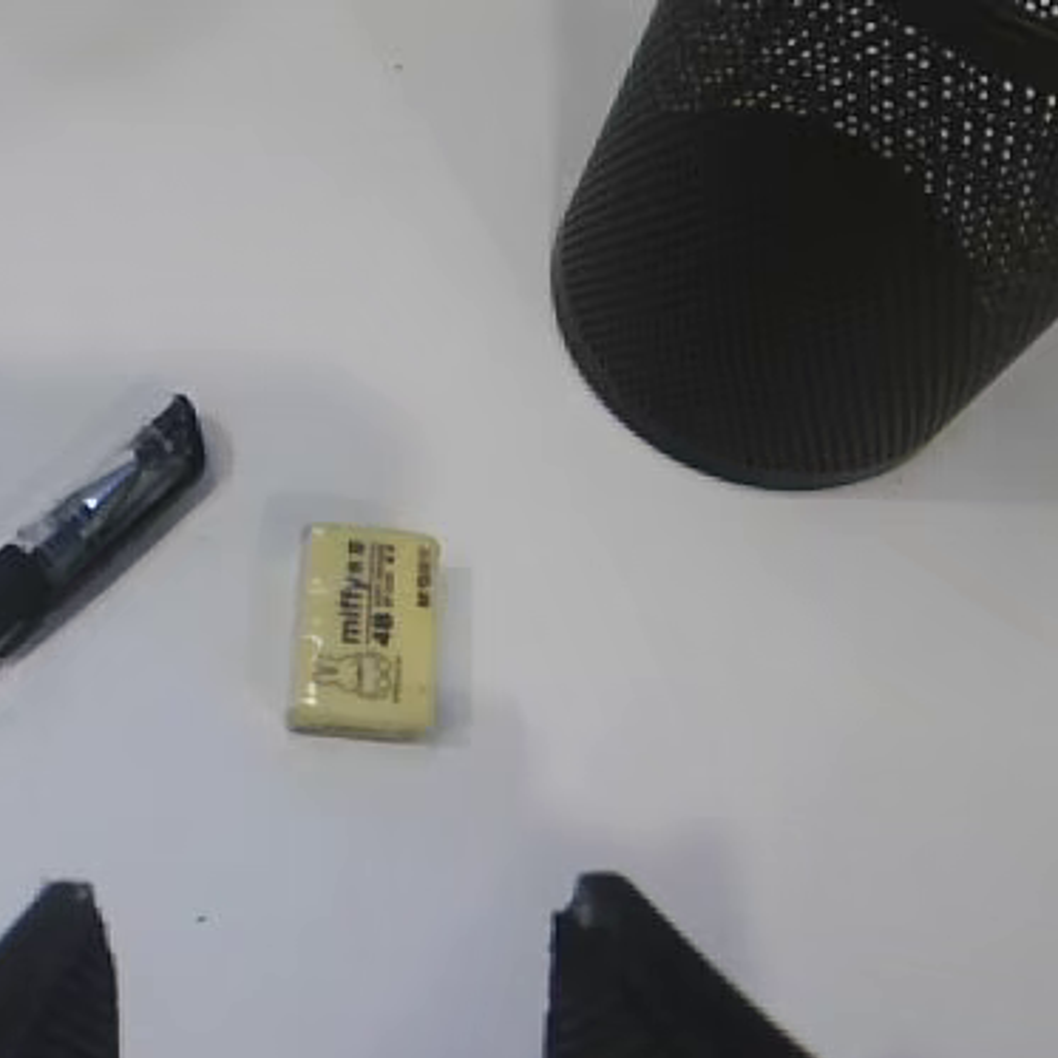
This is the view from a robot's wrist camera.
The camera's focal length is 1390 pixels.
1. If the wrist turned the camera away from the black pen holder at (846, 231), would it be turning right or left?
left
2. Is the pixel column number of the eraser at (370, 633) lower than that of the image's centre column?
yes
